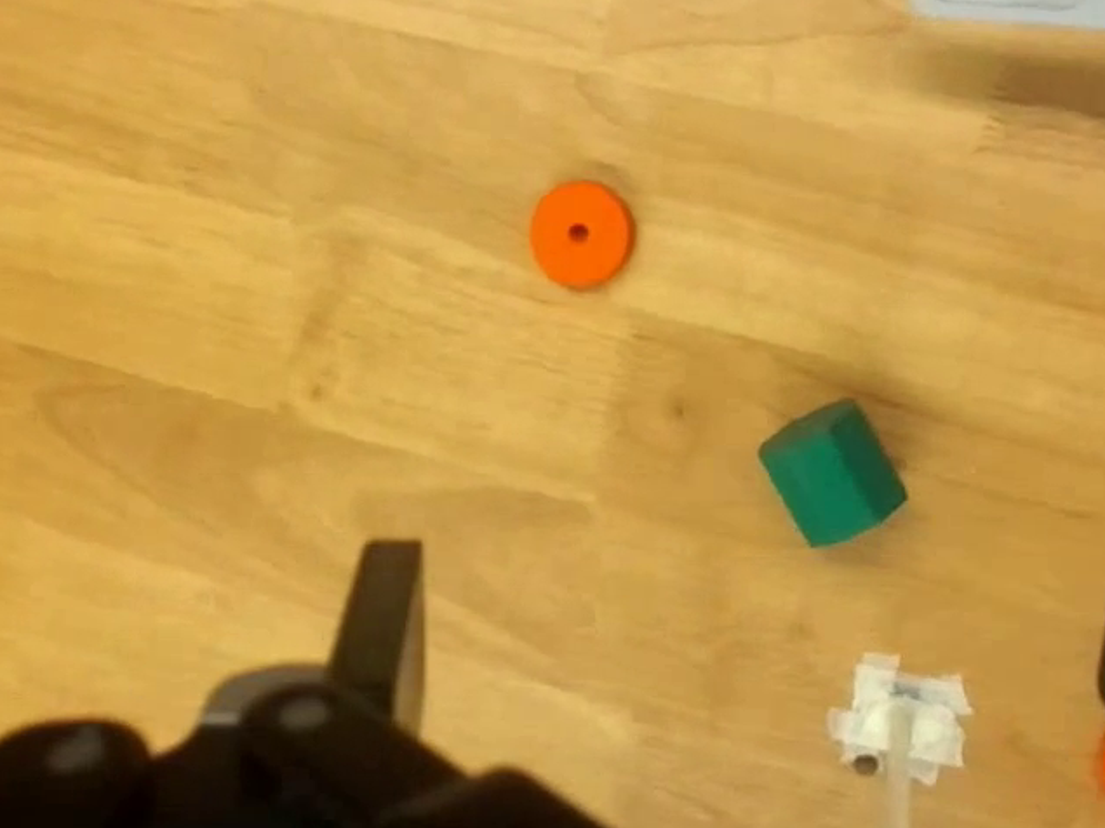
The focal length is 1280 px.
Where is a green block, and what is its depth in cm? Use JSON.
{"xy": [832, 472], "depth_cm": 41.9}
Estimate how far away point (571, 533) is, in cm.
48.6
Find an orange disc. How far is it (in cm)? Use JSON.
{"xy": [583, 228], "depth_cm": 45.5}
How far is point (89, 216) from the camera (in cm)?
50.6
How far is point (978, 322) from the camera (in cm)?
43.5
